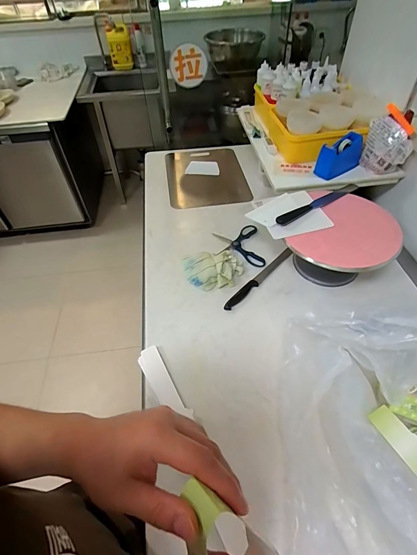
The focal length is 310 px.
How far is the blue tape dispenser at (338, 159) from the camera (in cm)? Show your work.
Edges: (313, 171), (362, 146)
Physical size ≈ 16.2 cm
Size in the image = sqrt((362 - 313)^2 + (171 - 146)^2) = 55 px
Depth = focal length * physical size / size in the image = 310 * 16.2 / 55 = 91.3 cm
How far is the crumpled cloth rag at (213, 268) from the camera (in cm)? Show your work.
Edges: (185, 274), (243, 263)
Physical size ≈ 16.6 cm
Size in the image = sqrt((243 - 185)^2 + (274 - 263)^2) = 59 px
Depth = focal length * physical size / size in the image = 310 * 16.6 / 59 = 87.2 cm
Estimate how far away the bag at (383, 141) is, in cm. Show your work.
Edges: (389, 112), (389, 172)
Physical size ≈ 17.1 cm
Size in the image = 172 - 112 = 60 px
Depth = focal length * physical size / size in the image = 310 * 17.1 / 60 = 88.3 cm
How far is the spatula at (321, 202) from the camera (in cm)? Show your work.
Edges: (277, 223), (357, 187)
Physical size ≈ 23.9 cm
Size in the image = sqrt((357 - 277)^2 + (223 - 187)^2) = 88 px
Depth = focal length * physical size / size in the image = 310 * 23.9 / 88 = 84.2 cm
